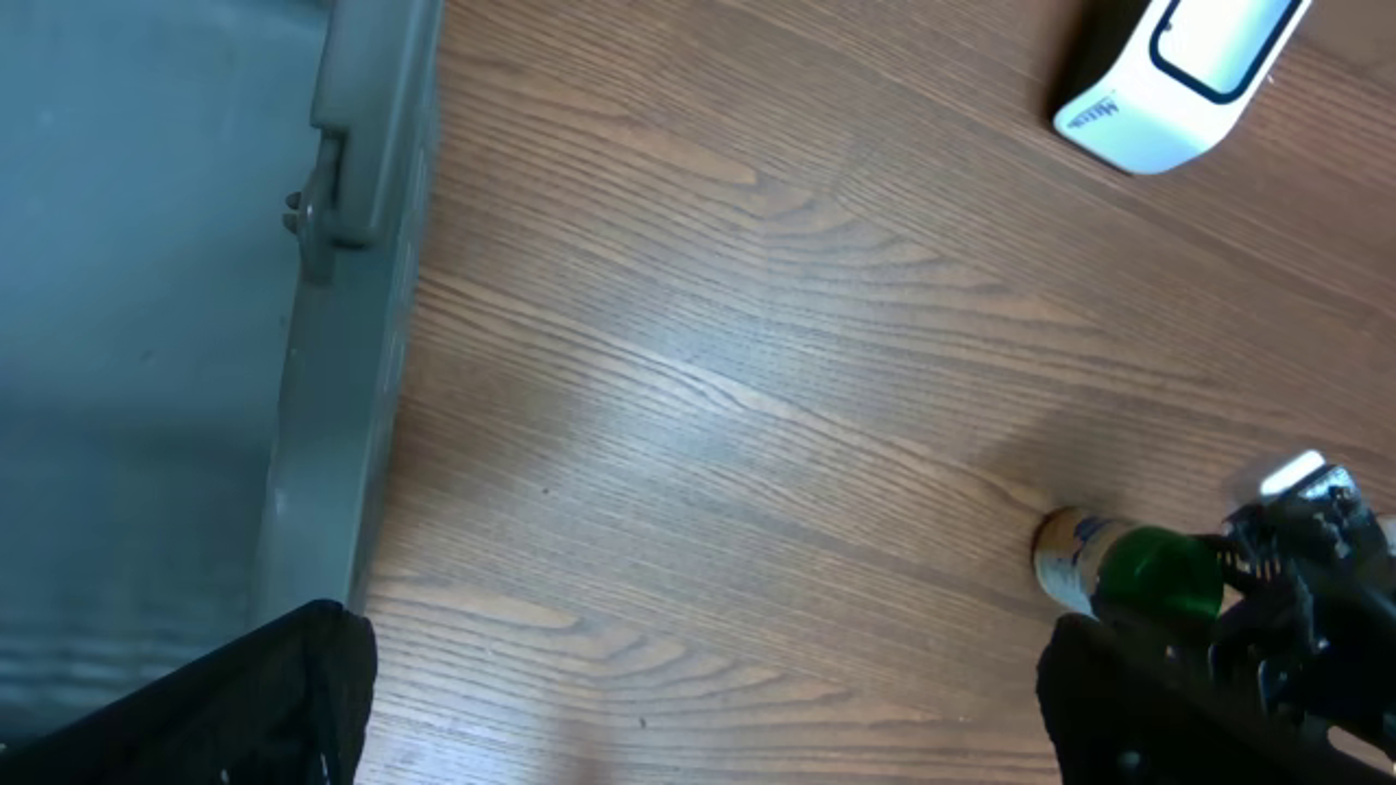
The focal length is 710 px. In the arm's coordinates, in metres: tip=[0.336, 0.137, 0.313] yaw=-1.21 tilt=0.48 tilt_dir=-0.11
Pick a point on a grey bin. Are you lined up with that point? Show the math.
Grey bin: pixel (206, 328)
Spot straight below the gripper: (571, 437)
Offset right in the image ~ -0.185 m
Offset up in the image ~ 0.058 m
Image right, in the arm's axes = (cos(yaw), sin(yaw)) = (cos(-1.21), sin(-1.21)) = (0.353, -0.936)
Image up, in the arm's axes = (-sin(yaw), cos(yaw)) = (0.936, 0.353)
Move = offset right * image right + offset up * image up = -0.185 * (0.353, -0.936) + 0.058 * (0.936, 0.353) = (-0.011, 0.194) m
New position = tip + move = (0.336, 0.137) + (-0.011, 0.194) = (0.325, 0.331) m
Distance to move = sqrt((-0.011)**2 + 0.194**2) = 0.194 m
Lined up (within 0.02 m)? 0.194 >= 0.02, so no
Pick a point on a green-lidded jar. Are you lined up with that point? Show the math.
Green-lidded jar: pixel (1137, 565)
Spot straight below the gripper: (571, 437)
Offset right in the image ~ 0.310 m
Offset up in the image ~ -0.070 m
Image right, in the arm's axes = (cos(yaw), sin(yaw)) = (cos(-1.21), sin(-1.21)) = (0.353, -0.936)
Image up, in the arm's axes = (-sin(yaw), cos(yaw)) = (0.936, 0.353)
Move = offset right * image right + offset up * image up = 0.310 * (0.353, -0.936) + (-0.070) * (0.936, 0.353) = (0.044, -0.315) m
New position = tip + move = (0.336, 0.137) + (0.044, -0.315) = (0.380, -0.178) m
Distance to move = sqrt(0.044**2 + (-0.315)**2) = 0.318 m
Lined up (within 0.02 m)? 0.318 >= 0.02, so no
